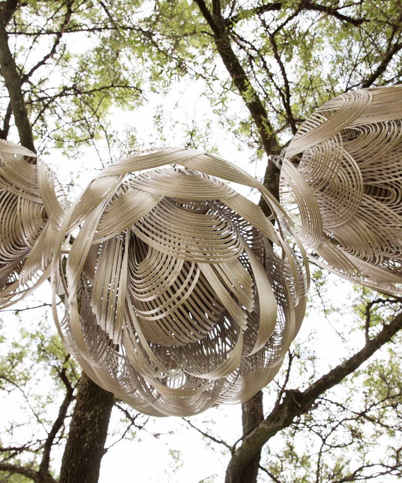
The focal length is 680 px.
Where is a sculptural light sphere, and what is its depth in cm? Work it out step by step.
Position in the image: (178, 284)
Opposite edges: (136, 154), (217, 401)
Span in pixels = √((217 - 136)² + (401 - 154)²) = 260 px
True span ≈ 91.3 cm
Distance = focal length × true span / span in pixels = 680 × 91.3 / 260 = 238.8 cm
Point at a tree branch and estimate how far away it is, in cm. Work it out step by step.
Position in the image: (57, 423)
Opposite edges: (42, 473), (68, 355)
Span in pixels = √((68 - 42)² + (473 - 355)²) = 121 px
True span ≈ 80.8 cm
Distance = focal length × true span / span in pixels = 680 × 80.8 / 121 = 454.1 cm
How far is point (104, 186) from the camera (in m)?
2.333
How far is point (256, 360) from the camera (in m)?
2.510
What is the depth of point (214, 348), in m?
2.483
